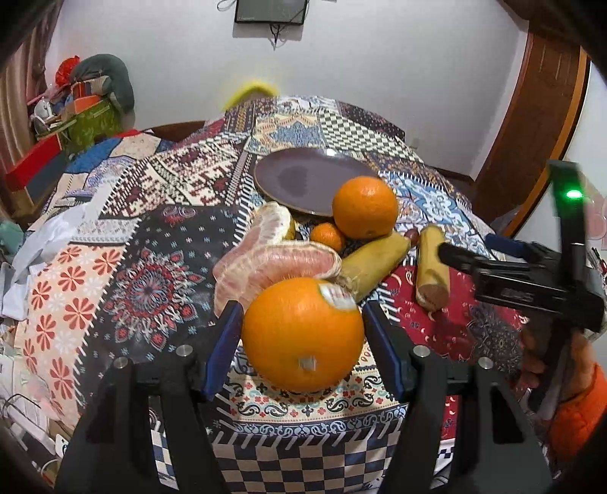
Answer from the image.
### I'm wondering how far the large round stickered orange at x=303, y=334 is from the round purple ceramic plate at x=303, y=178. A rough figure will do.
282 mm

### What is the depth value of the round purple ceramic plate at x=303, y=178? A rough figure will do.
334 mm

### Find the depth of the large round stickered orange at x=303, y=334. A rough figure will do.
85 mm

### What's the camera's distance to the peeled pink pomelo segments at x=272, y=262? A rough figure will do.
169 mm

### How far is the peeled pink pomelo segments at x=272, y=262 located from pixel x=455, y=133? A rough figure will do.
2142 mm

